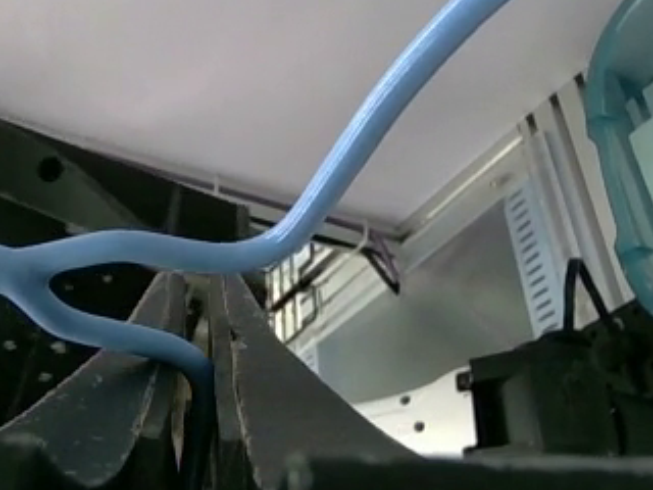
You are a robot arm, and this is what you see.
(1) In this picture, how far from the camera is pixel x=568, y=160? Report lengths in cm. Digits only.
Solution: 69.0
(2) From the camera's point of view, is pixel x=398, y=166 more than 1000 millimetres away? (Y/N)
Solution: N
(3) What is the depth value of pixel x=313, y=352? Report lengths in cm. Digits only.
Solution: 100.1
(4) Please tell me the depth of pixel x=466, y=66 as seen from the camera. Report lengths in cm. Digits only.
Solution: 67.8
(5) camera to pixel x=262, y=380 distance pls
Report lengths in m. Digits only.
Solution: 0.092
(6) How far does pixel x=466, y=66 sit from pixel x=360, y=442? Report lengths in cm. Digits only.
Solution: 63.5
